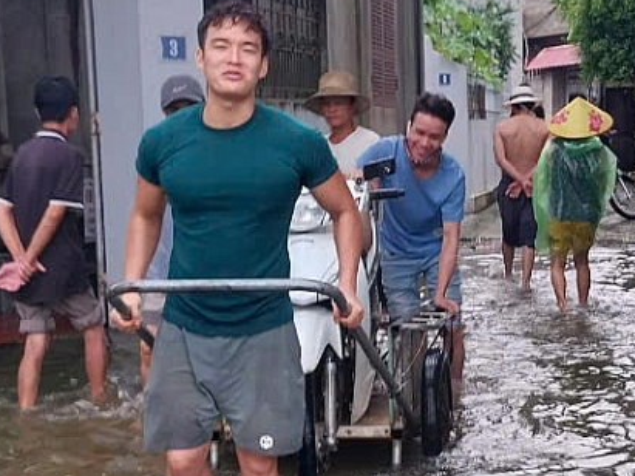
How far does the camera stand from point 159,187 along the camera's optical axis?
389 cm

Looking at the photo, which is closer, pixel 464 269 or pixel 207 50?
pixel 207 50

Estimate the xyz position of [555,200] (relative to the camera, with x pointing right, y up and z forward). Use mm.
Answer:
(1830, 291, 9099)

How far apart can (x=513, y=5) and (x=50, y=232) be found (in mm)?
21647

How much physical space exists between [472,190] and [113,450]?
44.7 feet

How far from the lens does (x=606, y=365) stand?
730cm

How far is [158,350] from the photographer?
154 inches

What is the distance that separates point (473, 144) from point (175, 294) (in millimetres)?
15507

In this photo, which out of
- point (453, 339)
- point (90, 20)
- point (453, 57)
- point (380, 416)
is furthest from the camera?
point (453, 57)

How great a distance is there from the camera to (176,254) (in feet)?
12.7

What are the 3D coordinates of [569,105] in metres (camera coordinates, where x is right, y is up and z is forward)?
(1.92, 1.00, 8.98)

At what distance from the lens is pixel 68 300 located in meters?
6.25

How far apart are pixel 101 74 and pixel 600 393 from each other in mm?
3857

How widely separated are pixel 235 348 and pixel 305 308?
0.84m

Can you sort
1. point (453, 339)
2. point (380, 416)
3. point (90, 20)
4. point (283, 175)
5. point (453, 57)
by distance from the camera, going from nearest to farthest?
1. point (283, 175)
2. point (380, 416)
3. point (453, 339)
4. point (90, 20)
5. point (453, 57)

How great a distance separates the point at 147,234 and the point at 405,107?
11.3 metres

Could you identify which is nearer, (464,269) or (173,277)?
(173,277)

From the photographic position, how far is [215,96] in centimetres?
372

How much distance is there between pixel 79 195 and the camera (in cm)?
611

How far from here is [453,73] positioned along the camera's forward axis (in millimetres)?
18233

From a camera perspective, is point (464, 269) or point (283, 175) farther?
point (464, 269)

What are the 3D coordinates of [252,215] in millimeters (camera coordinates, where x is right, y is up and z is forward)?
(-203, 70, 3723)

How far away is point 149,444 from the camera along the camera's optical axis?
154 inches
